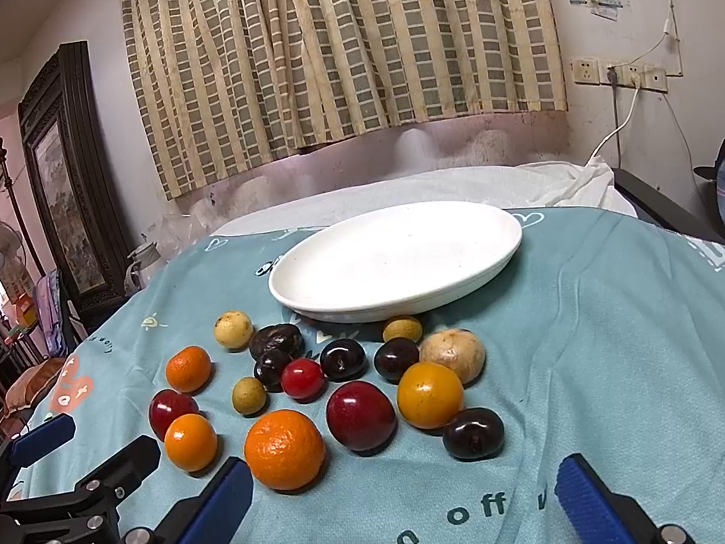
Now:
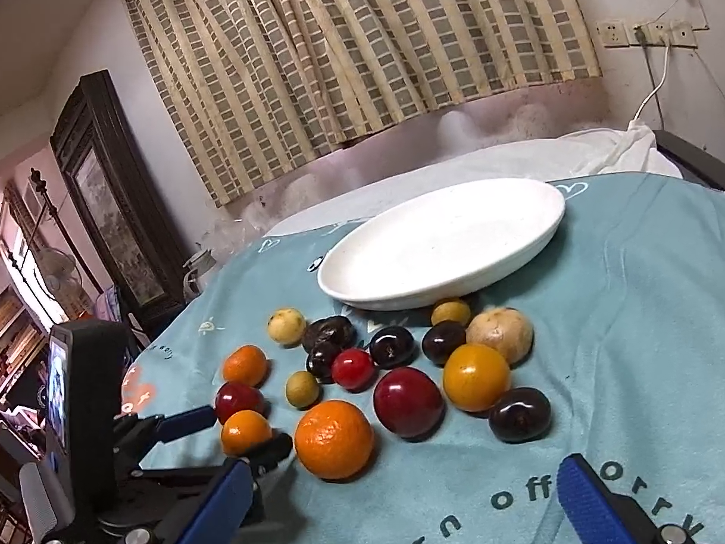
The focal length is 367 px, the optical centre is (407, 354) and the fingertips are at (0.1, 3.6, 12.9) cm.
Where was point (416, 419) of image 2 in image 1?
[369, 434]
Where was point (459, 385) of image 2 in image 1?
[414, 402]
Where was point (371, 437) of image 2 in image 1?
[322, 449]
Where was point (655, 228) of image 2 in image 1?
[609, 263]
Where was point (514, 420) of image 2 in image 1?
[469, 438]
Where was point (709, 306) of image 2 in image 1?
[659, 340]
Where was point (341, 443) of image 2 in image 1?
[295, 453]
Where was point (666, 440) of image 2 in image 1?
[616, 461]
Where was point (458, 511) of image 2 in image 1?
[415, 526]
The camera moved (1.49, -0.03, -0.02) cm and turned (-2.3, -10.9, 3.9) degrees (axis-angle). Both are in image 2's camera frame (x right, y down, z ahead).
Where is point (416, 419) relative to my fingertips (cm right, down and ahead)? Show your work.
Same point in image 1: (369, 434)
Lens distortion: small
Without the rotation = (369, 434) rotated by (2.3, 10.9, -3.9) degrees = (444, 419)
Shift in x = 444 - 416 = 28 px
Pixels from centre = 444 - 407 = 37 px
Depth = (focal length · move right - pixels from centre · move ahead) / shift = (367 · 1.49 - 37 · (-0.02)) / 28 = (546.83 - (-0.74)) / 28 = 547.57 / 28 = 19.6 cm
Right of the camera = (x - centre x) · depth / focal length = (416 - 407) · 19.6 / 367 = 0.5 cm
Down from the camera = (y - centre y) · depth / focal length = (419 - 354) · 19.6 / 367 = 3.5 cm
From the fingertips = (right, down, depth) - fingertips = (0.5, 3.5, 19.6) - (0.1, 3.6, 12.9) = (0.4, -0.1, 6.7) cm
Between the fingers? no
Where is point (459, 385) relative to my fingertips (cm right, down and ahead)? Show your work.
Same point in image 1: (414, 402)
Lens distortion: small
Without the rotation = (414, 402) rotated by (2.3, 10.9, -3.9) degrees = (488, 385)
Shift in x = 488 - 459 = 29 px
Pixels from centre = 488 - 407 = 81 px
Depth = (focal length · move right - pixels from centre · move ahead) / shift = (367 · 1.49 - 81 · (-0.02)) / 29 = (546.83 - (-1.62)) / 29 = 548.45 / 29 = 18.9 cm
Right of the camera = (x - centre x) · depth / focal length = (459 - 407) · 18.9 / 367 = 2.7 cm
Down from the camera = (y - centre y) · depth / focal length = (385 - 354) · 18.9 / 367 = 1.6 cm
From the fingertips = (right, down, depth) - fingertips = (2.7, 1.6, 18.9) - (0.1, 3.6, 12.9) = (2.6, -2.0, 6.0) cm
Between the fingers? no
